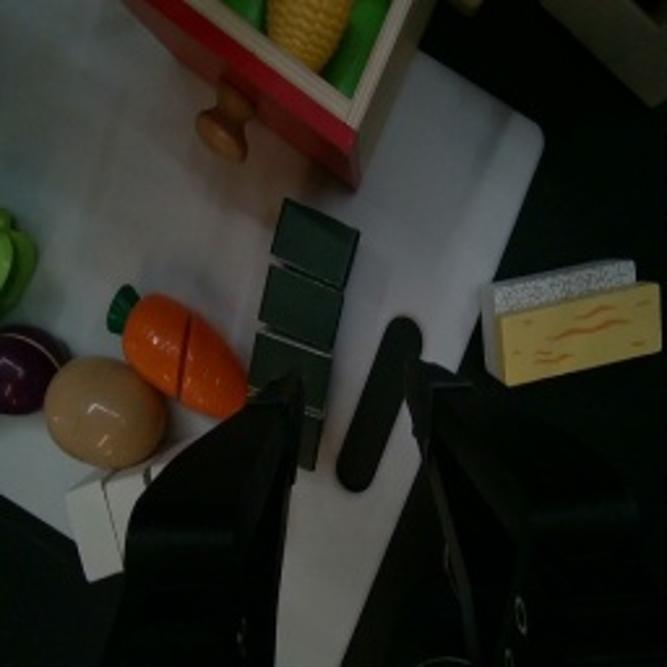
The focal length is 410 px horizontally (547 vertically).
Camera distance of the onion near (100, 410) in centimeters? 19.2
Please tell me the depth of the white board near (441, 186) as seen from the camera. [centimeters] 21.0
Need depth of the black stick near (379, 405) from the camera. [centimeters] 22.1
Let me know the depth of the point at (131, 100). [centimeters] 21.7
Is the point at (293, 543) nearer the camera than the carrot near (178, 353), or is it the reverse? carrot near (178, 353)
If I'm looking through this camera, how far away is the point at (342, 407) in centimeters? 22.2
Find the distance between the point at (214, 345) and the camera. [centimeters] 20.5
